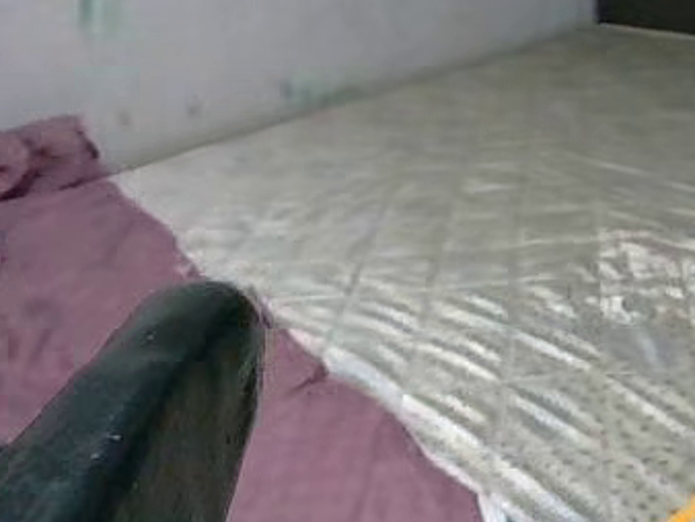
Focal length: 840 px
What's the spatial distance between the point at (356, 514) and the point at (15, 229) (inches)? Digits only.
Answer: 27.2
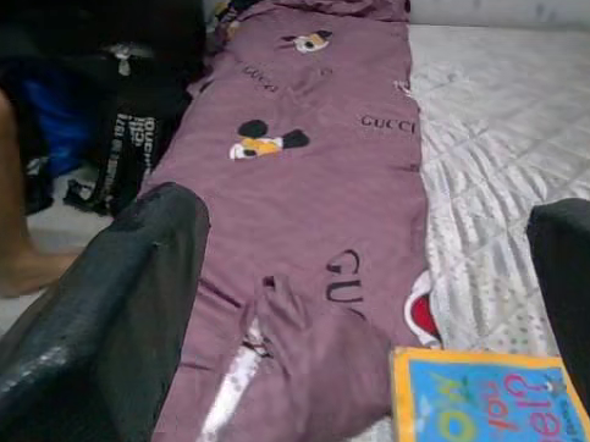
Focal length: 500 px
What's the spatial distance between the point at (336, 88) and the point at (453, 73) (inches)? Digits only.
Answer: 11.0
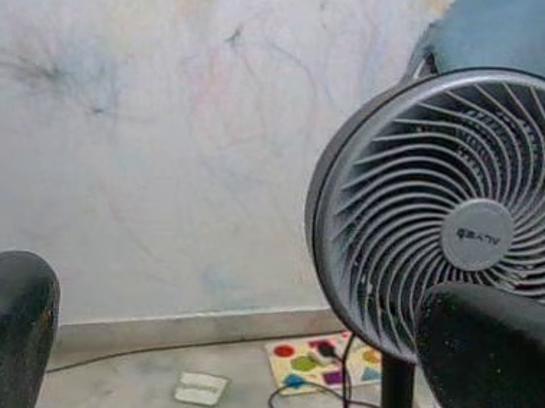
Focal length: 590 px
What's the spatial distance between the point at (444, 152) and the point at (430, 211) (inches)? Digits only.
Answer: 1.9
